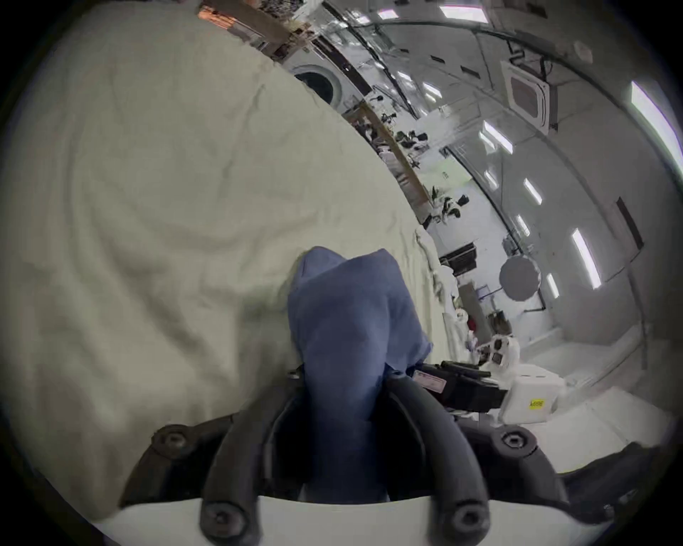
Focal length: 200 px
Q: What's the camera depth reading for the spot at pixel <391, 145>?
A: Roughly 1.58 m.
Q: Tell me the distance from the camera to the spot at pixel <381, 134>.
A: Roughly 1.47 m.
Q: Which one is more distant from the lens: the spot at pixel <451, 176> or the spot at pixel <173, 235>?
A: The spot at pixel <451, 176>.
